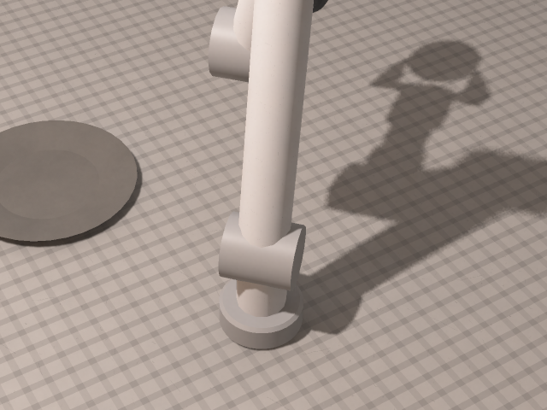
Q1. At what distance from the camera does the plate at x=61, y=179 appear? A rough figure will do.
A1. Around 138 cm.

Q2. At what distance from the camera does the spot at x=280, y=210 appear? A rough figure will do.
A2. Around 110 cm.

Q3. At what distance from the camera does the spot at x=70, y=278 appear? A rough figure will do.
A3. Around 126 cm.

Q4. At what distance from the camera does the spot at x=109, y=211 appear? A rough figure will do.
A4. Around 133 cm.

